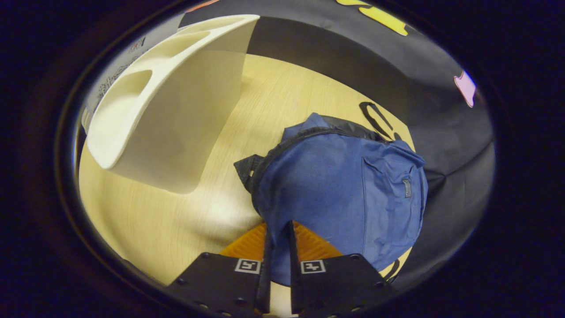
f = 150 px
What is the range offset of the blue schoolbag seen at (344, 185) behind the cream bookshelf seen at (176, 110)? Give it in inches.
The blue schoolbag seen at (344, 185) is farther by 5.1 inches.

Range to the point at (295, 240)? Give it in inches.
I'd say 4.3 inches.

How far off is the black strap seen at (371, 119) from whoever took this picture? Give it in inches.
Roughly 13.5 inches.

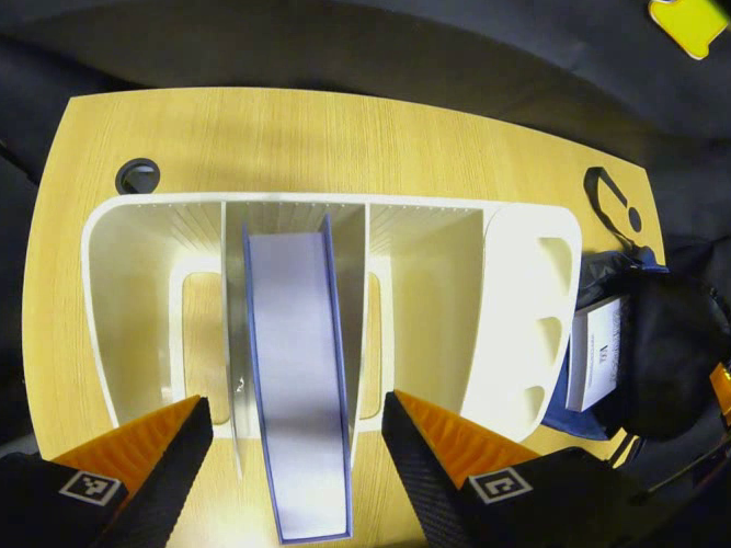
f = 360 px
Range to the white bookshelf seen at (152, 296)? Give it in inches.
I'd say 11.0 inches.

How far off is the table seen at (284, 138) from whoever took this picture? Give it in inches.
Roughly 15.4 inches.

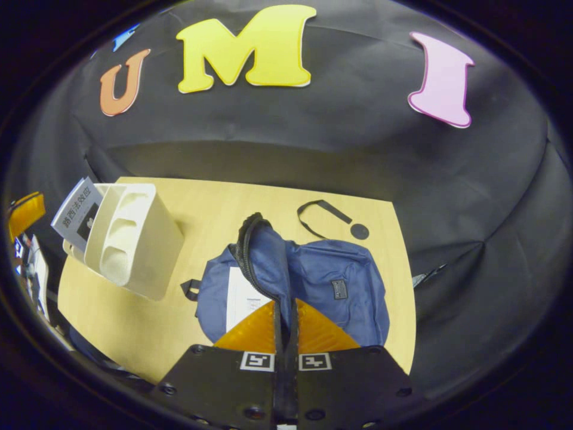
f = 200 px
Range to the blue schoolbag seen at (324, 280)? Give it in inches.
I'd say 15.1 inches.

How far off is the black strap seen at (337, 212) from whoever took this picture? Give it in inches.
Roughly 22.6 inches.

